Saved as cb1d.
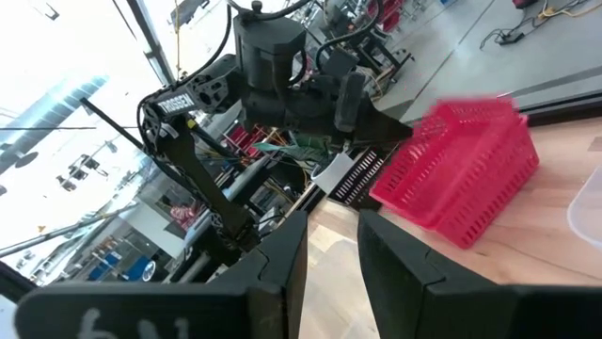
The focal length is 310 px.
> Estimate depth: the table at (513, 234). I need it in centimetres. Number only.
28
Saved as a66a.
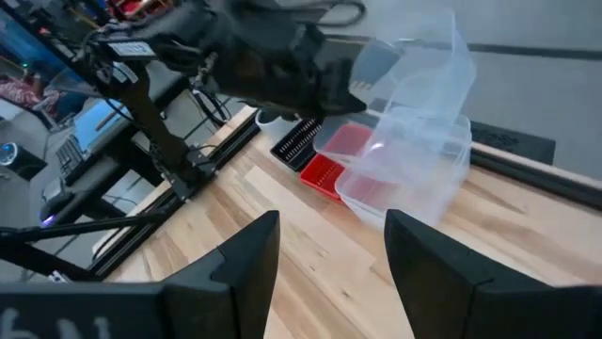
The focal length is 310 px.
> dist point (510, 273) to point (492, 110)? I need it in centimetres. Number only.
187
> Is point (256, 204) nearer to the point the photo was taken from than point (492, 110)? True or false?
true
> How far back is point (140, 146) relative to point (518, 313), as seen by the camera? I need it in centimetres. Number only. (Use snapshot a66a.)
113
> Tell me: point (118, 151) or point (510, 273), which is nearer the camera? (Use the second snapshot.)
point (510, 273)
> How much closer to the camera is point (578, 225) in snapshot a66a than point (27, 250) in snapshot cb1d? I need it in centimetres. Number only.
274
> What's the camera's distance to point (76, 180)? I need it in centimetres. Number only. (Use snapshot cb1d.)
332
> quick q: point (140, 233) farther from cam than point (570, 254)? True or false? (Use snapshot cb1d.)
true
